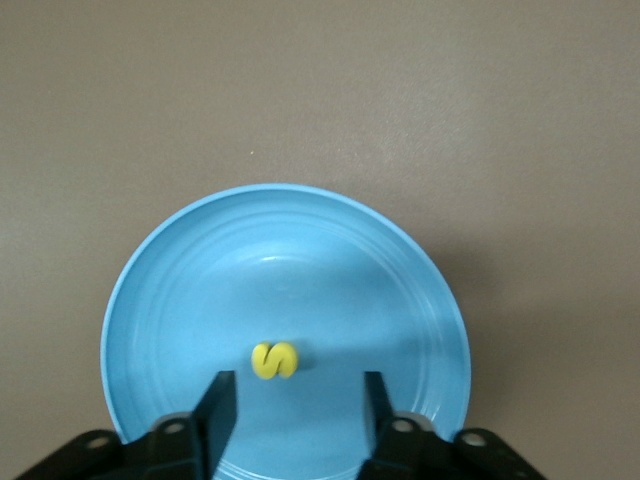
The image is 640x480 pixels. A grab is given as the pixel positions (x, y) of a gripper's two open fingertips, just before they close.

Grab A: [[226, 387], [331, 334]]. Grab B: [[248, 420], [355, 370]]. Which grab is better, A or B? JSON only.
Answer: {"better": "A", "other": "misses"}

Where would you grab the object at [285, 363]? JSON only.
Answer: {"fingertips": [[240, 363], [312, 355]]}

